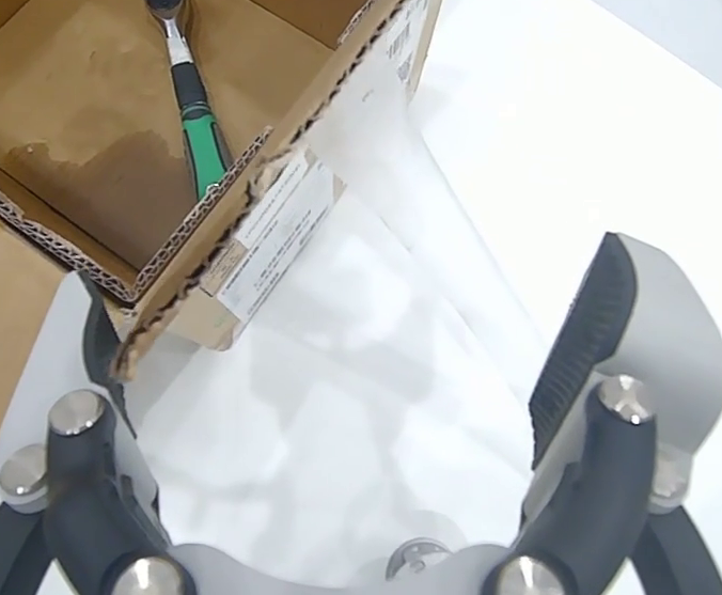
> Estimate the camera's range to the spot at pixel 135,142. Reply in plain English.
About 0.355 m.
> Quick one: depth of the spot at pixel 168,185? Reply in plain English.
Around 0.351 m.
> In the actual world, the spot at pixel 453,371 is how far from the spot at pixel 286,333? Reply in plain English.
0.111 m or so.
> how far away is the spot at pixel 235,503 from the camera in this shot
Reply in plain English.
Roughly 0.329 m from the viewpoint.
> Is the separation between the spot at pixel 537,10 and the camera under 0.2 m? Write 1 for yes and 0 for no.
0
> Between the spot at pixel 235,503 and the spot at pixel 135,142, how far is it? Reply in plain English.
~0.249 m
